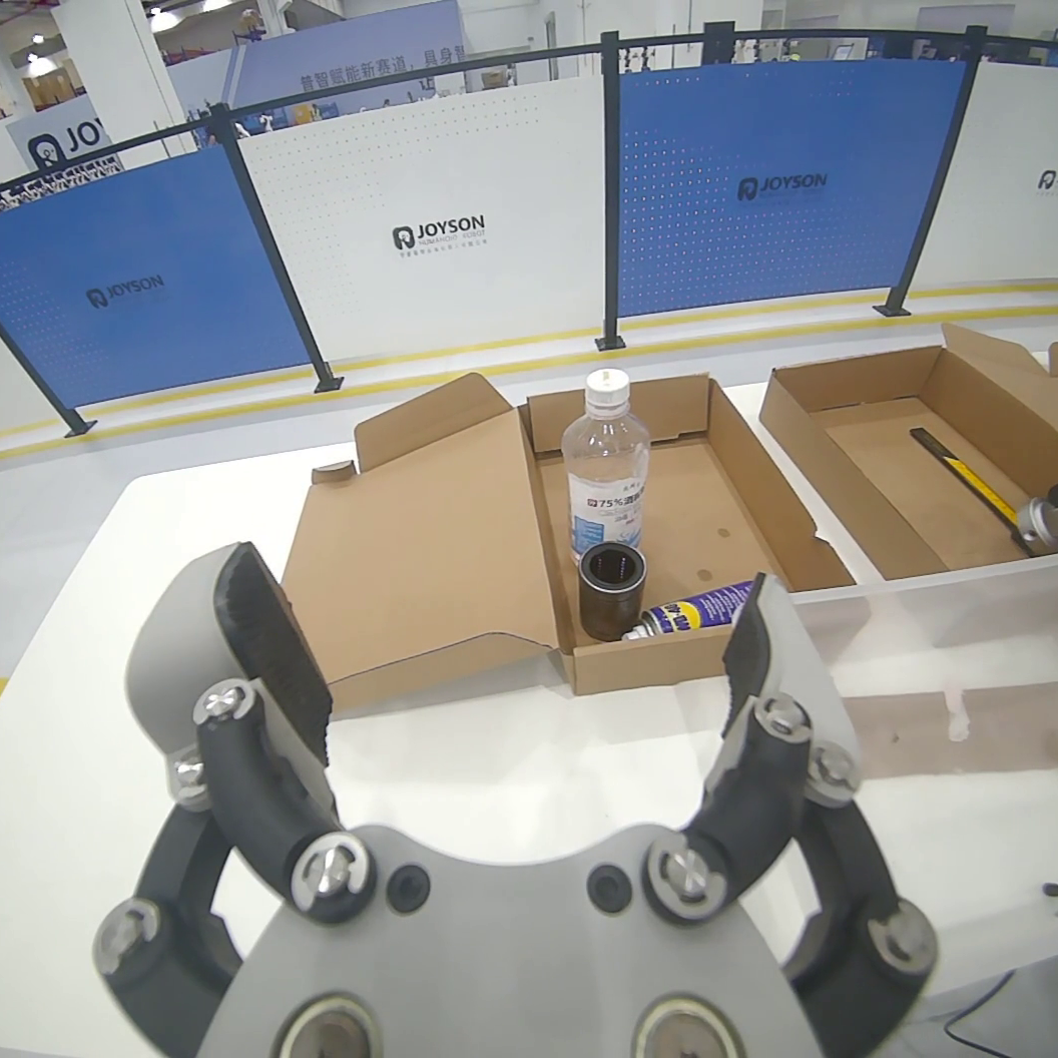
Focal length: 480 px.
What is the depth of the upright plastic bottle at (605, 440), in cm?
37.7
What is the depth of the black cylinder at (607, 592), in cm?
34.7
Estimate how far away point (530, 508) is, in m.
0.419
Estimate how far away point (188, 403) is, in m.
2.511
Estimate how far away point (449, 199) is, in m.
1.960
